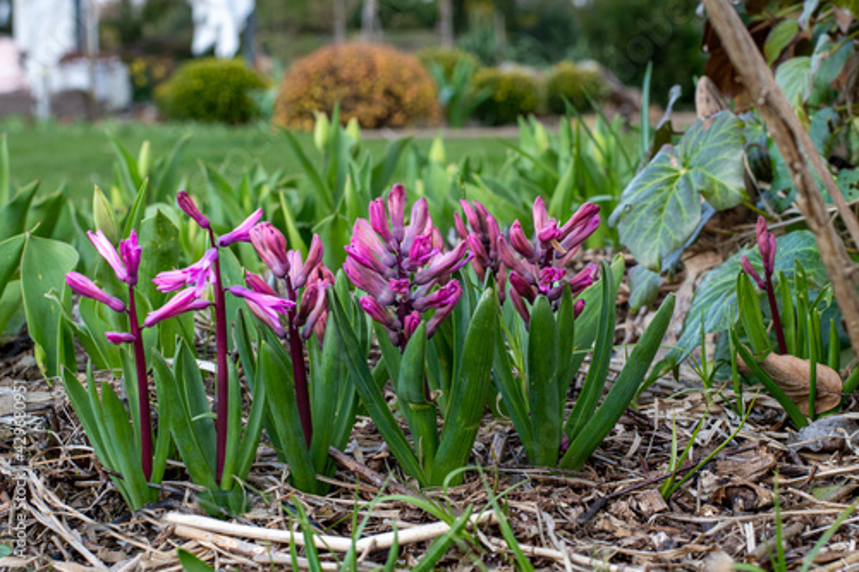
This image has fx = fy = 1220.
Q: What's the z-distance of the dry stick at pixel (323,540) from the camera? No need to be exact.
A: Roughly 80cm.
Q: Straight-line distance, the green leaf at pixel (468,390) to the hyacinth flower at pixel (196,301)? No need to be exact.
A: Roughly 20cm.
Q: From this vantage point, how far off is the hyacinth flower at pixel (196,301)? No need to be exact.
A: Roughly 84cm.
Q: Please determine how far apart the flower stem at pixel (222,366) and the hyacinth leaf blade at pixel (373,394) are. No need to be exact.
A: Roughly 11cm.
